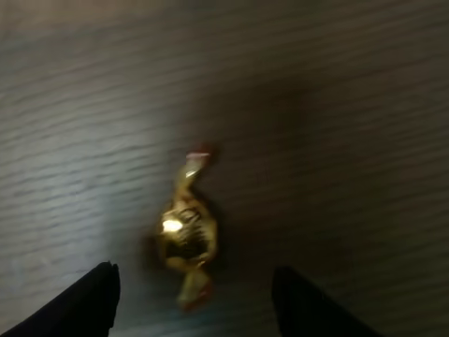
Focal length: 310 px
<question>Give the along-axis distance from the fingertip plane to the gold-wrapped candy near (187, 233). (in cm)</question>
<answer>0.9</answer>
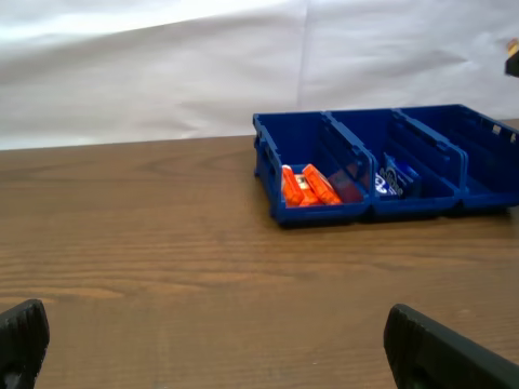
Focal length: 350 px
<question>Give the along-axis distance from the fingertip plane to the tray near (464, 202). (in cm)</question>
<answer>27.9</answer>
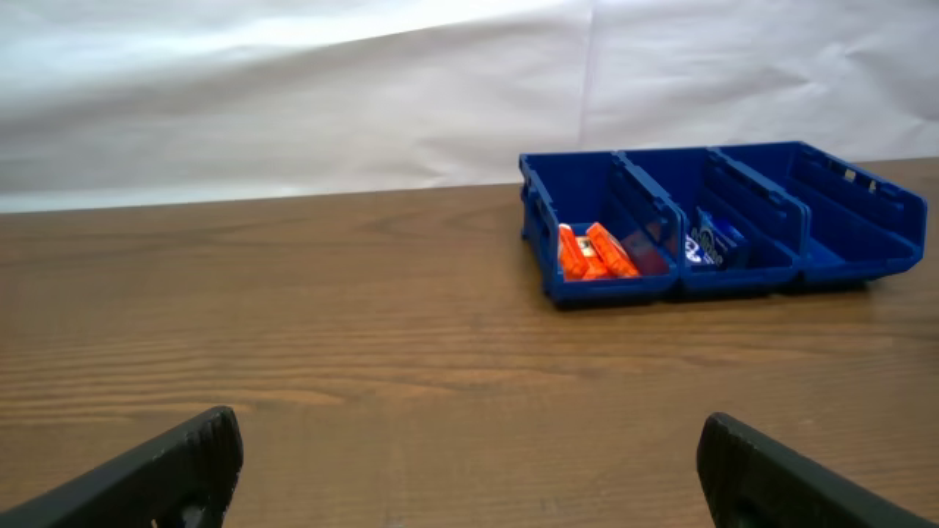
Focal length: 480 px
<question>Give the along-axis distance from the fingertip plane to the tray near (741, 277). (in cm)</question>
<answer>27.5</answer>
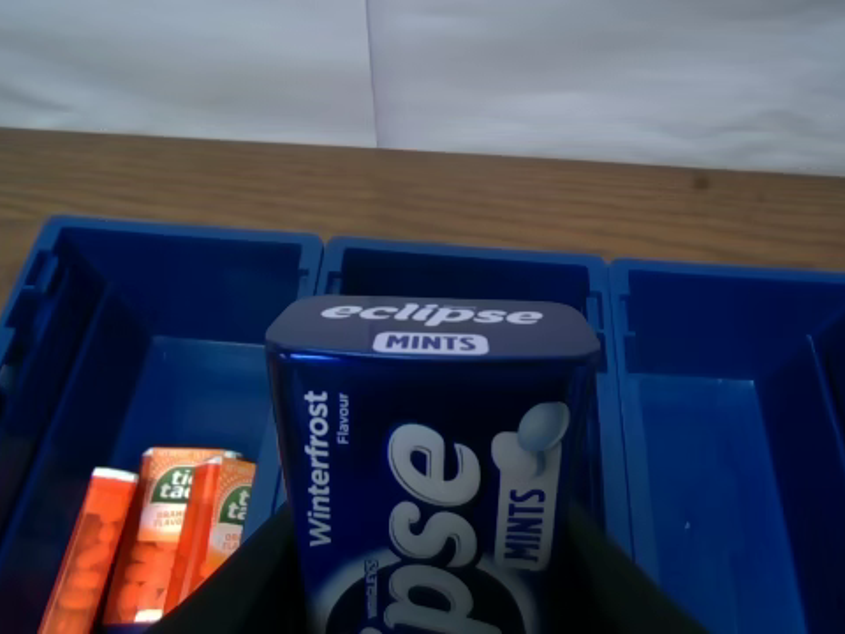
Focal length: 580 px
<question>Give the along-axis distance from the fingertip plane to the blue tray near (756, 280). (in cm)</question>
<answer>11.7</answer>
